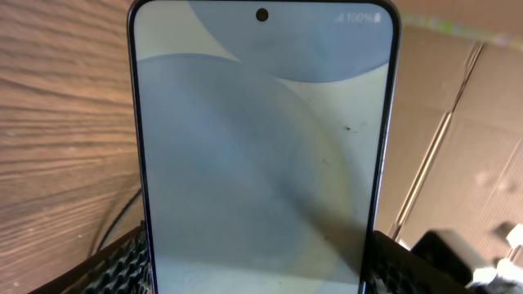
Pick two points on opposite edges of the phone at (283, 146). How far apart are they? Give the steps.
Real size ≈ 7.5 cm
Endpoints: (138, 146), (384, 146)
Apparent size = 384 - 138 = 246 px
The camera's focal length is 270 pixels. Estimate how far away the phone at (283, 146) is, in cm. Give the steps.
Distance = focal length × real size / apparent size = 270 × 7.5 / 246 = 8.2 cm
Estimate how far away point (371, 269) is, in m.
0.087
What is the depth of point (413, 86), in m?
0.815
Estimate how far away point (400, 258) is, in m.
0.072
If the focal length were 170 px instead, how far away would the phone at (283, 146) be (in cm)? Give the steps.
Distance = focal length × real size / apparent size = 170 × 7.5 / 246 = 5.2 cm
